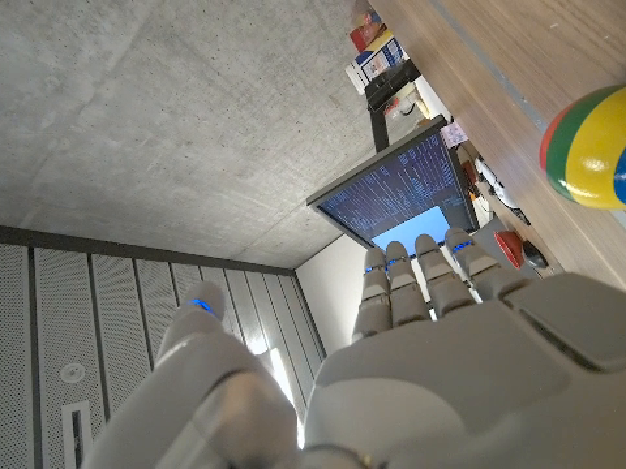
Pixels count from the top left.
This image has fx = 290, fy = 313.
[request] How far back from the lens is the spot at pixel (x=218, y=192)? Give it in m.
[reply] 1.648 meters
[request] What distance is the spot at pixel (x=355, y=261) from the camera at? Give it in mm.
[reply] 2604 millimeters
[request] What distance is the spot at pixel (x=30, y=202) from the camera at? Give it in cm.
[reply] 130.2 centimeters
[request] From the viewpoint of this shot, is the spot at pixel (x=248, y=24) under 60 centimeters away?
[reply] no
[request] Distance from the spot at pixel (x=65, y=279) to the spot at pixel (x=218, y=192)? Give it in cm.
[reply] 74.3 centimeters
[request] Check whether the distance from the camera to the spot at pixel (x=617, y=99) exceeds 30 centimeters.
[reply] no
